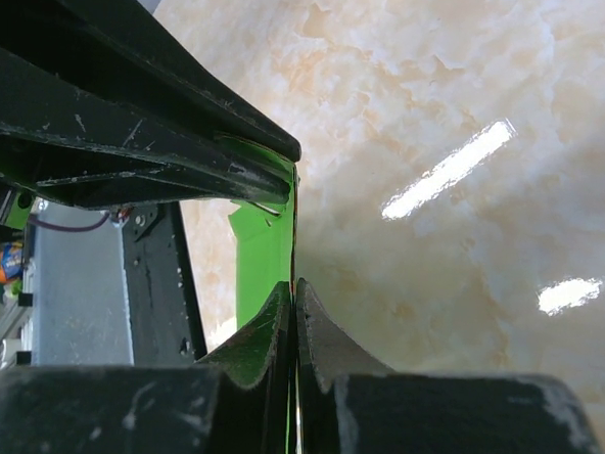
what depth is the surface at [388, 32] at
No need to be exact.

12 in

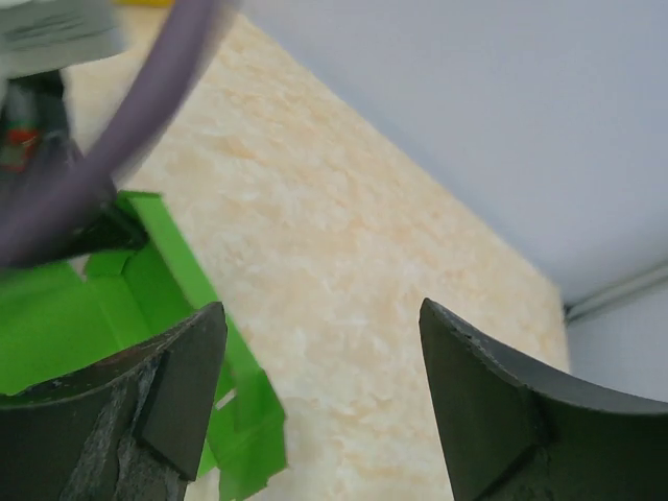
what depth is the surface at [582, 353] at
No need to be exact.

26 in

